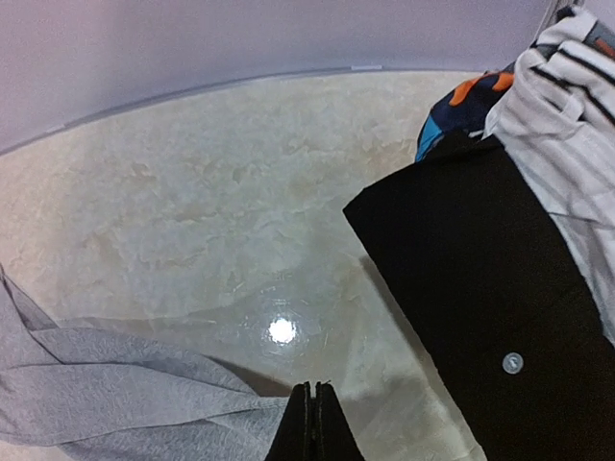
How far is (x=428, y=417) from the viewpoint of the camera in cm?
23.7

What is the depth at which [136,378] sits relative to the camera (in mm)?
263

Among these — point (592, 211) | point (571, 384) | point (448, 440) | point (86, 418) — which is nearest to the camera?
point (571, 384)

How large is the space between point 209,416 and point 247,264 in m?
0.14

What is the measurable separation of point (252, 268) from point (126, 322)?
144 mm

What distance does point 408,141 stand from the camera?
34.7 cm

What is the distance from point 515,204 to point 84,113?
56.5 cm

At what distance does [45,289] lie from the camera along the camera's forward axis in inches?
12.00

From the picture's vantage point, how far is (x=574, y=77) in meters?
0.14

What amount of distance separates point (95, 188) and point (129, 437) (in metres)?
0.29

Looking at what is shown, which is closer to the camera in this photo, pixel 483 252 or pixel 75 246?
pixel 483 252

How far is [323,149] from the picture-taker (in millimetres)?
349

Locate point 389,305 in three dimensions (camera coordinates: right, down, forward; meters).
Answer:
(0.071, 0.068, 0.279)

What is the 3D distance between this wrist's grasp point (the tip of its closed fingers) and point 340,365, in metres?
0.18

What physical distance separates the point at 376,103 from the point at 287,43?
0.443ft

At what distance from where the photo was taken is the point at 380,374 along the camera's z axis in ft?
0.84

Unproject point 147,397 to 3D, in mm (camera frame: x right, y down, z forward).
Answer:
(-152, 158, 256)

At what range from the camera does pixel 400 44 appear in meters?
0.38

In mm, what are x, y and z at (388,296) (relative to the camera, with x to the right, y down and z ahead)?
(71, 59, 282)

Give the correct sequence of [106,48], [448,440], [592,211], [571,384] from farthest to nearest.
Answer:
[106,48]
[448,440]
[592,211]
[571,384]

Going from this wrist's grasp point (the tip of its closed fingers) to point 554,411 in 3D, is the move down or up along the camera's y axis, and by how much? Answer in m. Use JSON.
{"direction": "down", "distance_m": 0.050}

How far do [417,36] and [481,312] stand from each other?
36.1 centimetres

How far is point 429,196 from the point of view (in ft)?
0.61

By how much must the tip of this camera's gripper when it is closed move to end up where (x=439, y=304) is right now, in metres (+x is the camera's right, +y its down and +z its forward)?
(0.072, -0.010, 0.077)

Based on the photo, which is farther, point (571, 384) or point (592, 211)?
point (592, 211)

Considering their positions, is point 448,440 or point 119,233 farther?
point 119,233

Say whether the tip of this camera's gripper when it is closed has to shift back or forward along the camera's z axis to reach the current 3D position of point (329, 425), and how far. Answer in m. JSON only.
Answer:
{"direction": "back", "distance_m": 0.025}
